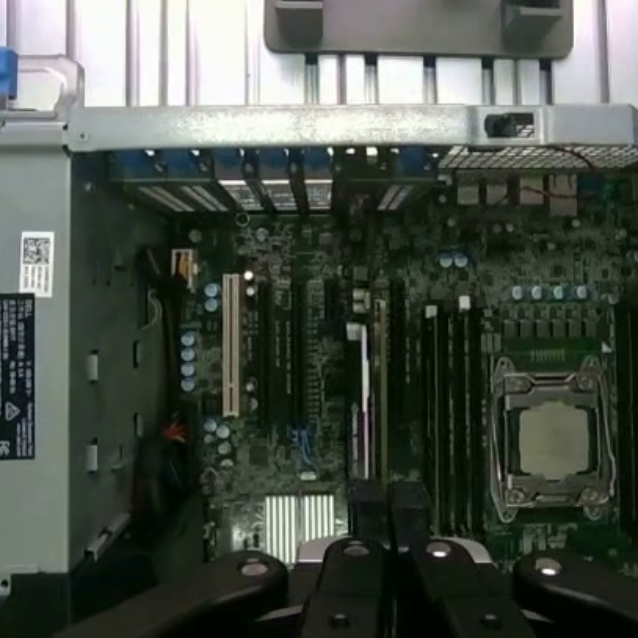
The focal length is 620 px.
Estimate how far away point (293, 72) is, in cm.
41.6
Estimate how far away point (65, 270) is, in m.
0.24
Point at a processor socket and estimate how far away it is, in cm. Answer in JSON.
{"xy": [547, 438], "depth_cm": 38.1}
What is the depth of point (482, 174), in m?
0.36
